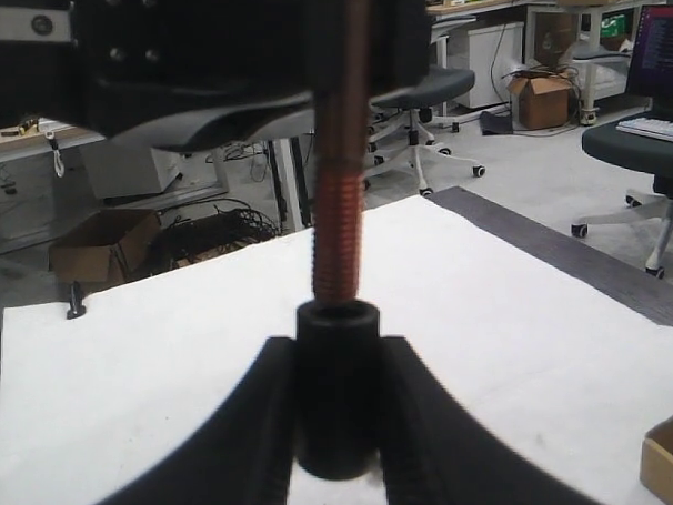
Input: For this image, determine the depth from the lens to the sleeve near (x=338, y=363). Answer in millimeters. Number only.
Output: 105
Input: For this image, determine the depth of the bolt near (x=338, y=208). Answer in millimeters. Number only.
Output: 97
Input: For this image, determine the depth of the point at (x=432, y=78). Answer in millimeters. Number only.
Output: 2602
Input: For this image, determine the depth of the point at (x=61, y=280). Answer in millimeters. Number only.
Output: 2125
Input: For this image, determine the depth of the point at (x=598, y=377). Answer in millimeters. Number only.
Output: 481
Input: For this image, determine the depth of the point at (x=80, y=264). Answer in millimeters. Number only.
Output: 2053
